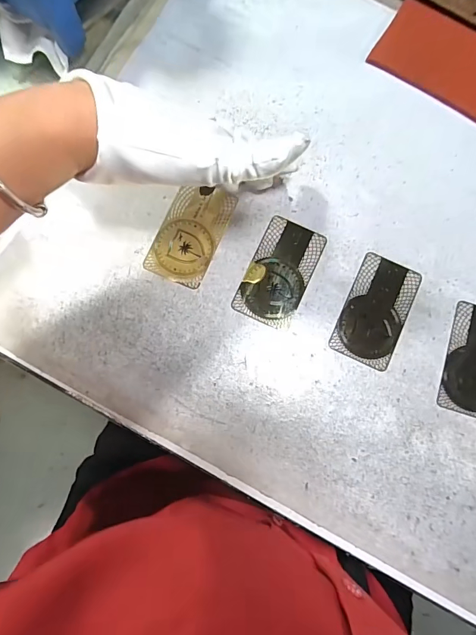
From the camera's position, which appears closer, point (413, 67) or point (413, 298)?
point (413, 298)

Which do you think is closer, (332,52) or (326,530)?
(326,530)

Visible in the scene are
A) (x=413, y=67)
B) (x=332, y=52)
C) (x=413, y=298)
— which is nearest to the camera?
(x=413, y=298)

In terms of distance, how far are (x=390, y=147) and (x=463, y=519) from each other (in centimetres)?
30.0

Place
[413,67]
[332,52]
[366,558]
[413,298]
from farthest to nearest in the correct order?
[413,67], [332,52], [413,298], [366,558]

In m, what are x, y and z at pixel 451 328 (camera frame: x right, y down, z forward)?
(0.170, 0.009, 0.316)

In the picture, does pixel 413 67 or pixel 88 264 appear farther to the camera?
pixel 413 67

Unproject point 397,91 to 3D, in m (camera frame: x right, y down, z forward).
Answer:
(0.141, -0.201, 0.352)

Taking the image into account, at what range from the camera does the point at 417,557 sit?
28.3 cm

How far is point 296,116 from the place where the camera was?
34.5cm

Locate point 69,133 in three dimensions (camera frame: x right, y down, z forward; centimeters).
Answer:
(-8.0, -8.8, 18.9)

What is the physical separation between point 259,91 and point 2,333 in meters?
0.294

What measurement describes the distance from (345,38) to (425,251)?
0.208 m

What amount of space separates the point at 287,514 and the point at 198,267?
0.198 metres

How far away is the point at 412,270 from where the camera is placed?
1.054ft

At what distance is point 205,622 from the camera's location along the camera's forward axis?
0.509ft

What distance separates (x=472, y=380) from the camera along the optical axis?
0.308 metres

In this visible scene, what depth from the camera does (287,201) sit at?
330mm

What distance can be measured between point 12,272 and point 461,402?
36.6 cm

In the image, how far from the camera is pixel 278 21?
36.0 centimetres

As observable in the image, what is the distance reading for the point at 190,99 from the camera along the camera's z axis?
1.125ft

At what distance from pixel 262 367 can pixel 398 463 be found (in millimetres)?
123

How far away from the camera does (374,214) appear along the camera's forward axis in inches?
13.02
